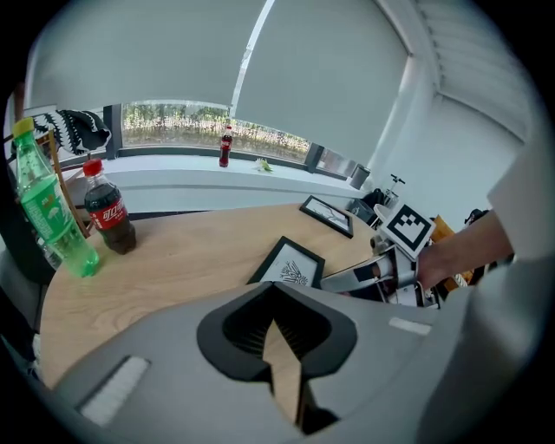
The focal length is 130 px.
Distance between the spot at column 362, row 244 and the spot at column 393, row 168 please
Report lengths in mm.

1930

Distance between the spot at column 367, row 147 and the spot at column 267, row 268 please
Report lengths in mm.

1829

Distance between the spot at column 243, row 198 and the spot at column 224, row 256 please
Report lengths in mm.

715

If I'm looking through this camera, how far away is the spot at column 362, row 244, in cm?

39.8

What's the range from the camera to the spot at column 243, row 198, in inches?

35.3

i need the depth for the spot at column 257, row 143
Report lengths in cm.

101.3

